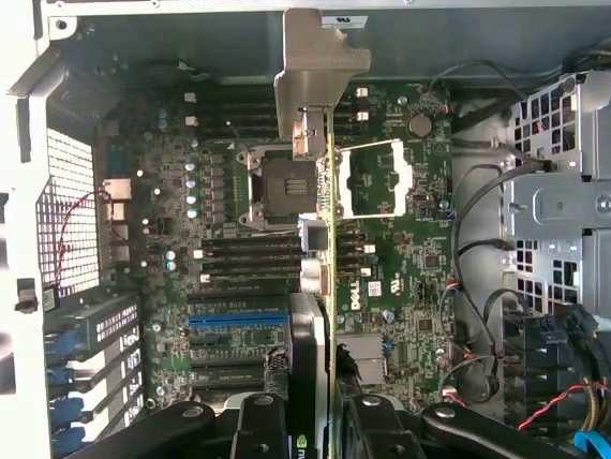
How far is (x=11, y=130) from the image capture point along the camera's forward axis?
234 millimetres

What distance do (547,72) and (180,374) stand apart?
42.3 centimetres

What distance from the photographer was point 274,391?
0.398 ft

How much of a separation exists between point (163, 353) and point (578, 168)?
36.8 cm

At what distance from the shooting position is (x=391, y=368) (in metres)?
0.386

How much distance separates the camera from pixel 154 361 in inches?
14.68

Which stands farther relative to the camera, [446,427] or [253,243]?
[253,243]

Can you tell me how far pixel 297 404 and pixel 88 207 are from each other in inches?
10.32

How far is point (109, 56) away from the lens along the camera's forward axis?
0.297 meters

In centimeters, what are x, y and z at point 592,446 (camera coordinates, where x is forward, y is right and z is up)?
(28.5, 19.4, -14.7)

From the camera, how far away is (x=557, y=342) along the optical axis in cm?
31.5

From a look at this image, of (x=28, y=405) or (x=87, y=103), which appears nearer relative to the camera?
(x=28, y=405)

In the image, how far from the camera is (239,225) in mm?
376

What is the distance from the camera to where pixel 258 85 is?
1.234ft

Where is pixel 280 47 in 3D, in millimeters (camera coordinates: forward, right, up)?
(307, -18, 131)

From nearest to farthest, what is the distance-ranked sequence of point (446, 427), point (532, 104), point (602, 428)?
point (446, 427), point (602, 428), point (532, 104)

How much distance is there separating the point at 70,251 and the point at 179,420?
23.9cm
